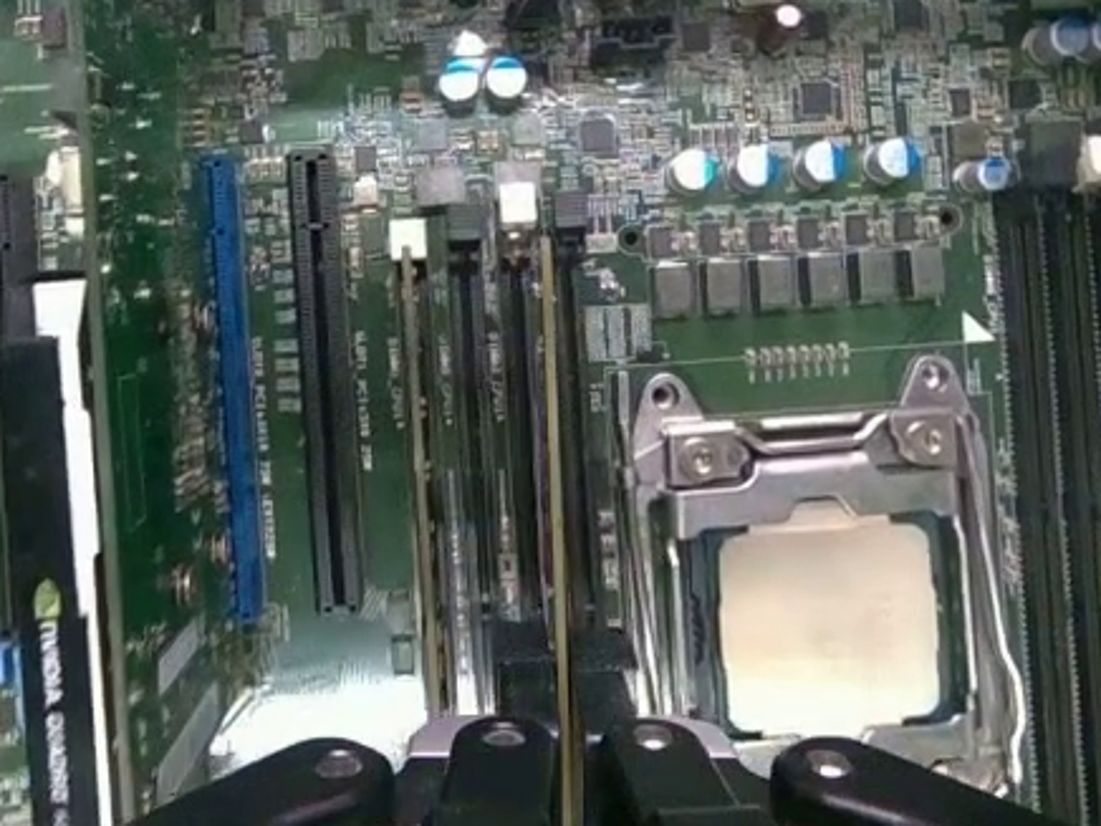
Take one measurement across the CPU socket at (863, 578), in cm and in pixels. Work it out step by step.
True span ≈ 7.4 cm
Opposite edges: (635, 591), (998, 571)
Span in the image = √((998 - 635)² + (591 - 571)²) = 364 px
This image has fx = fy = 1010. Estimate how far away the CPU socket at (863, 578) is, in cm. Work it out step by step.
Distance from the camera = focal length × true span / span in the image = 1010 × 7.4 / 364 = 20.5 cm
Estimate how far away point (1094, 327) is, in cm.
20.7
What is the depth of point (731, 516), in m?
0.197
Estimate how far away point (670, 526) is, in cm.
19.9
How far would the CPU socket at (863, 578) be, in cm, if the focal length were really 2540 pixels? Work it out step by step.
Distance from the camera = focal length × true span / span in the image = 2540 × 7.4 / 364 = 51.6 cm
